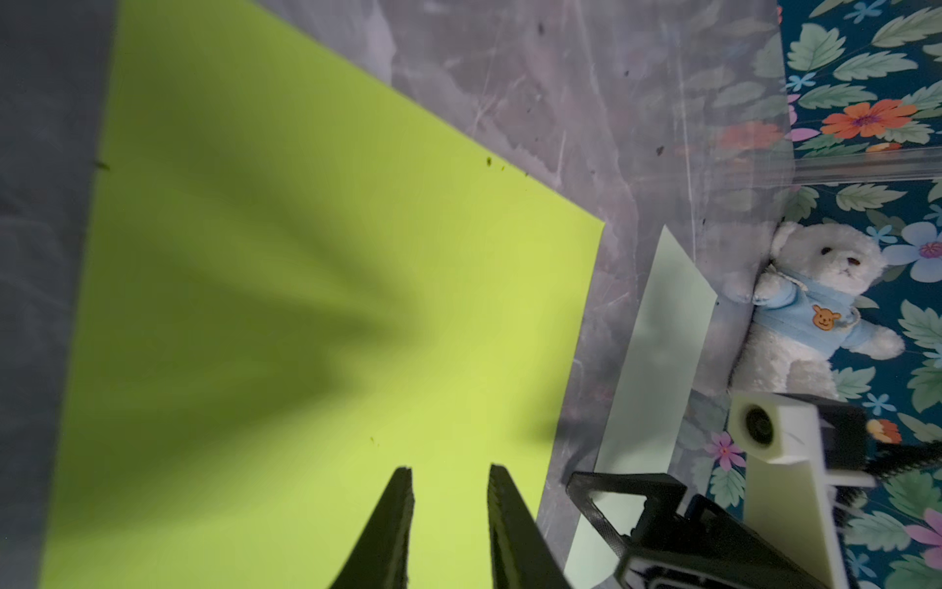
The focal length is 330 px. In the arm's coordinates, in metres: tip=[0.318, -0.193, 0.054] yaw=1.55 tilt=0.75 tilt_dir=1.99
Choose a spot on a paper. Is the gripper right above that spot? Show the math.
Paper: pixel (335, 281)
Going straight down, the gripper lands at: (385, 420)
Offset right in the image ≈ -0.017 m
Offset up in the image ≈ 0.053 m
Image right, in the arm's axes = (cos(yaw), sin(yaw)) = (cos(1.55), sin(1.55)) = (0.021, 1.000)
Image up, in the arm's axes = (-sin(yaw), cos(yaw)) = (-1.000, 0.021)
Move = offset right × image right + offset up × image up = -0.017 × (0.021, 1.000) + 0.053 × (-1.000, 0.021) = (-0.053, -0.016) m
New position = tip + move = (0.318, -0.193) + (-0.053, -0.016) = (0.265, -0.209) m
Length of the move = √((-0.053)² + (-0.016)²) = 0.055 m
Lined up (within 0.02 m)? 0.055 ≥ 0.02, so no
